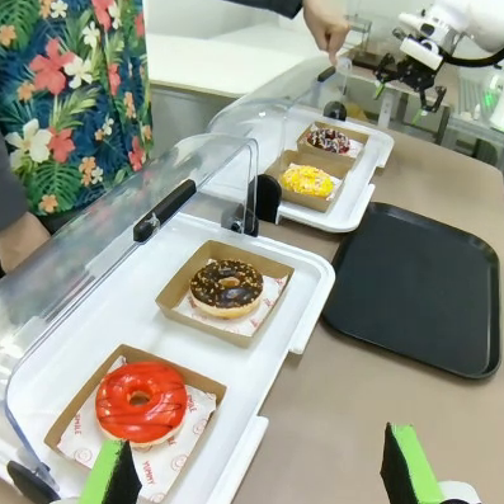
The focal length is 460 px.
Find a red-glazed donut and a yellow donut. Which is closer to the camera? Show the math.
Red-glazed donut: at (141, 399), depth: about 46.0 cm
Yellow donut: at (305, 178), depth: about 78.0 cm
Comparison: 46.0 < 78.0
Closer to the camera: red-glazed donut
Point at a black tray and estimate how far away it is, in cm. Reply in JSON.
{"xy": [415, 292], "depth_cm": 64.4}
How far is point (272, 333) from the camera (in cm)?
56.1
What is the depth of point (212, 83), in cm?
124.8
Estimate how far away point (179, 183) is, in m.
0.444
